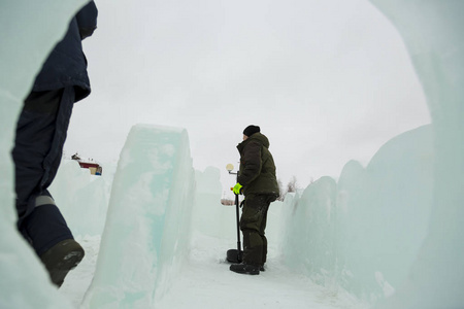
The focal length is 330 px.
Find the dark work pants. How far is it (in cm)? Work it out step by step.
Pixel: (41, 165)
Edges: (37, 253), (47, 91)
Size in pixels = √((47 - 37)² + (253 - 91)²) = 162 px
Physical size ≈ 85.2 cm
Depth = focal length × physical size / size in pixels = 330 × 85.2 / 162 = 173.6 cm
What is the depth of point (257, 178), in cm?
381.5
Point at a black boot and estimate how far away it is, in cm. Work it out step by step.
Pixel: (62, 260)
Edges: (50, 276), (75, 241)
Size in pixels = √((75 - 50)² + (276 - 241)²) = 43 px
Physical size ≈ 22.3 cm
Depth = focal length × physical size / size in pixels = 330 × 22.3 / 43 = 171.1 cm
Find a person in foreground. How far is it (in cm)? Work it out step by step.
Pixel: (255, 198)
Edges: (252, 274), (257, 126)
Size in pixels = √((257 - 252)² + (274 - 126)²) = 148 px
Physical size ≈ 167.8 cm
Depth = focal length × physical size / size in pixels = 330 × 167.8 / 148 = 374.1 cm
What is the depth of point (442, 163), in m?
1.32
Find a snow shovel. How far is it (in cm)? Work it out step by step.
Pixel: (237, 251)
Edges: (231, 164), (236, 262)
Size in pixels = √((236 - 231)² + (262 - 164)²) = 98 px
Physical size ≈ 119.5 cm
Depth = focal length × physical size / size in pixels = 330 × 119.5 / 98 = 402.4 cm
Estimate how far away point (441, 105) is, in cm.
131.3
